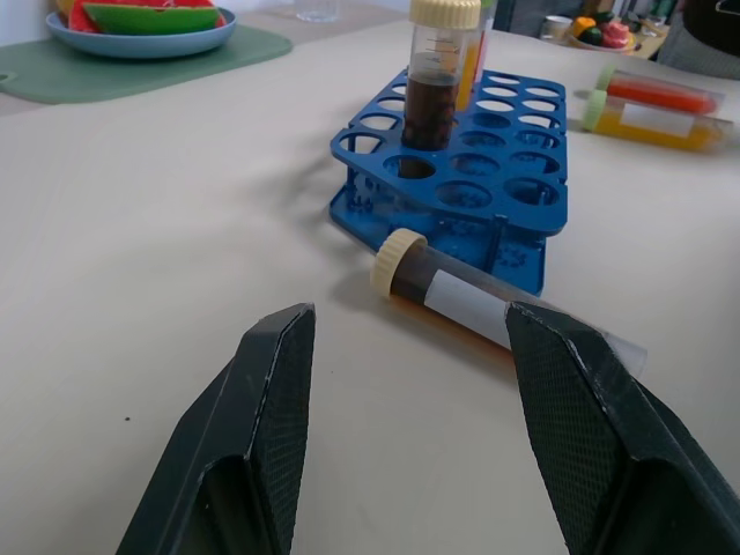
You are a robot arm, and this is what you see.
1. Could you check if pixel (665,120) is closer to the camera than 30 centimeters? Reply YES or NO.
NO
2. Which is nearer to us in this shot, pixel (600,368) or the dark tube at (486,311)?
Pixel (600,368) is closer to the camera.
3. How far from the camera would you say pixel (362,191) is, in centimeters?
Its depth is about 26.8 centimeters.
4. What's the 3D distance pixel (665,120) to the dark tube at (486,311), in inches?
Somewhere around 13.1 inches.
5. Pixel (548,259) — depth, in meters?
It's about 0.261 meters away.
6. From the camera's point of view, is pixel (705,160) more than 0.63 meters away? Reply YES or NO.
NO
